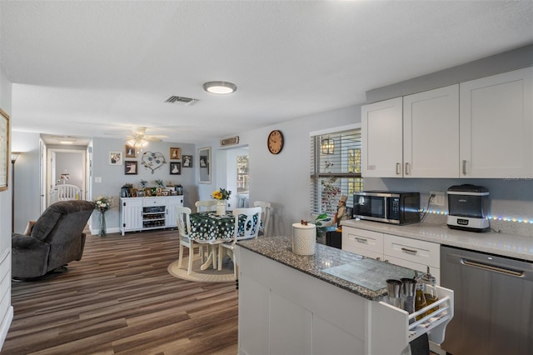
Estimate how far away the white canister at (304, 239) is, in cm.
171.9
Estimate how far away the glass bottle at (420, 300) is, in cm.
120.7
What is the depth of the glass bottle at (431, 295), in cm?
125.2
